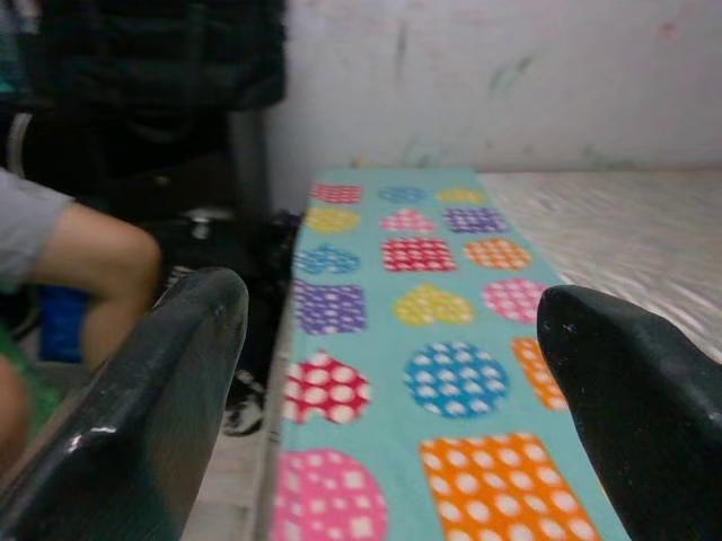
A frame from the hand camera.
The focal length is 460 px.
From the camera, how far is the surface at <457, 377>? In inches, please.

approximately 22.4 inches

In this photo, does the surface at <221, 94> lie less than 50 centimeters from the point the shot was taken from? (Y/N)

N

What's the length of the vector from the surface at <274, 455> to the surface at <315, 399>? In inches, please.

approximately 3.5 inches

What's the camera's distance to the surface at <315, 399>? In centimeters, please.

approximately 53.9 centimeters

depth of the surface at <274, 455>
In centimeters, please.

approximately 46.7 centimeters

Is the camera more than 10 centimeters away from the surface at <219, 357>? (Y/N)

N

